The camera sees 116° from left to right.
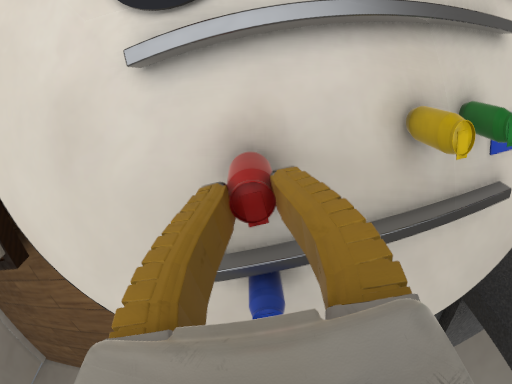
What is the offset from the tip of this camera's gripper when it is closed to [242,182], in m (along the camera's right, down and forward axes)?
(-0.006, -0.009, -0.013)

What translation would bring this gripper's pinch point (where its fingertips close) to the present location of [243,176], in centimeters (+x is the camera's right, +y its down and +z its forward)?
(-0.6, -1.3, -0.8)

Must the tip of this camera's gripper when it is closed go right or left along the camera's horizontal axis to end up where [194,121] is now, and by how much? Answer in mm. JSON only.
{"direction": "left", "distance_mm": 52}

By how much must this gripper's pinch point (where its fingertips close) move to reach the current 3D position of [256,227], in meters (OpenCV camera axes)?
(0.003, 0.033, 0.089)

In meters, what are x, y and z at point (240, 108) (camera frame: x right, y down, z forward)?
(-0.013, -0.072, 0.209)

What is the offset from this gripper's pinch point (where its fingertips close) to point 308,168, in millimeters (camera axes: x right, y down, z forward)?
(52, -25, 65)

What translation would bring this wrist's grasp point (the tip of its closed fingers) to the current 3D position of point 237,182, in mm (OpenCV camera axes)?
(-9, -9, -9)

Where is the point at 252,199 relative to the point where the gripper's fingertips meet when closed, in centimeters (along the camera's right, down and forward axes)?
(0.0, 0.2, -0.8)

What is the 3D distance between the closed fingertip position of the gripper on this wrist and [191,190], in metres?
0.093

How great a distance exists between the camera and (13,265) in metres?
0.827

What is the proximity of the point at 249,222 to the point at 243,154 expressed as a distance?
0.063 metres

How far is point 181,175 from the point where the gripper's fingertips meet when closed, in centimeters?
9.5

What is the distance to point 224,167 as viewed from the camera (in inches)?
9.08

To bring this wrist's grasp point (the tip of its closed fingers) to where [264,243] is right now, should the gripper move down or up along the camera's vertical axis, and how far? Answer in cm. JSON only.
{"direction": "down", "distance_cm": 5.2}

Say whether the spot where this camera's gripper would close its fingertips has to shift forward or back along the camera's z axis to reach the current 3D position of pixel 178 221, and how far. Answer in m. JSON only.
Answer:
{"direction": "back", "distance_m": 0.044}

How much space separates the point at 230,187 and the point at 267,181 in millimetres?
24

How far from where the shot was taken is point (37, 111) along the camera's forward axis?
19.5cm

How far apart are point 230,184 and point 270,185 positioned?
2.6 centimetres

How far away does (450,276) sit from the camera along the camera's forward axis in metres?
0.313

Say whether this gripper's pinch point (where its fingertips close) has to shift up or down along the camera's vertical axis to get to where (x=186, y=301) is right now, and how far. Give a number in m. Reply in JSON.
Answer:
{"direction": "down", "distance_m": 0.036}
